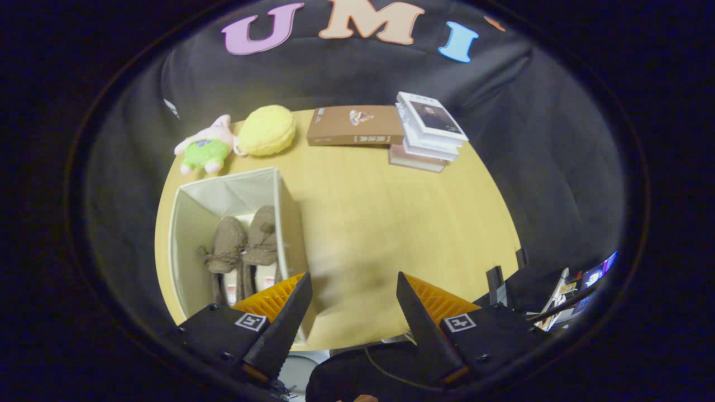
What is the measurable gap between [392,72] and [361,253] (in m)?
0.80

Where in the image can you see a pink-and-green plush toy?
(205,146)

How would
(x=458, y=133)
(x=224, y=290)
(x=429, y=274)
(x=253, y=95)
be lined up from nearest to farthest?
(x=224, y=290), (x=429, y=274), (x=458, y=133), (x=253, y=95)

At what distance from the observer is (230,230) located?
277mm

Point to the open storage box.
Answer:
(290, 218)

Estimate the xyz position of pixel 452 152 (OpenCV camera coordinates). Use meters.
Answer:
(0.263, -0.183, 0.459)

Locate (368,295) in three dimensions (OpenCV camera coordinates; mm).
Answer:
(16, 205, 339)

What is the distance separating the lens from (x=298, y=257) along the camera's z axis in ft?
0.90

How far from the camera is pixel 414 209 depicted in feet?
1.46

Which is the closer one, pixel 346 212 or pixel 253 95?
pixel 346 212

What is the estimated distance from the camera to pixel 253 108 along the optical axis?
1.975 feet

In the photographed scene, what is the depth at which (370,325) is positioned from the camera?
308 millimetres

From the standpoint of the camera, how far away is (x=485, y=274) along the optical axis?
400mm

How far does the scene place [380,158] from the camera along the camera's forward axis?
499 mm

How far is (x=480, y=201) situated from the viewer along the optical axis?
0.51 m

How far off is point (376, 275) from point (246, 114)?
914 millimetres

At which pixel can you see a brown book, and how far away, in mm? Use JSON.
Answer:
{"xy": [354, 125], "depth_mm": 465}

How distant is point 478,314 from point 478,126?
126.2 centimetres

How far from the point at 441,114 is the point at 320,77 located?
505mm

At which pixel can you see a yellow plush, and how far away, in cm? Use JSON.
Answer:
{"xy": [268, 129], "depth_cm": 36.4}

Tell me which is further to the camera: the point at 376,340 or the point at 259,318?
the point at 376,340
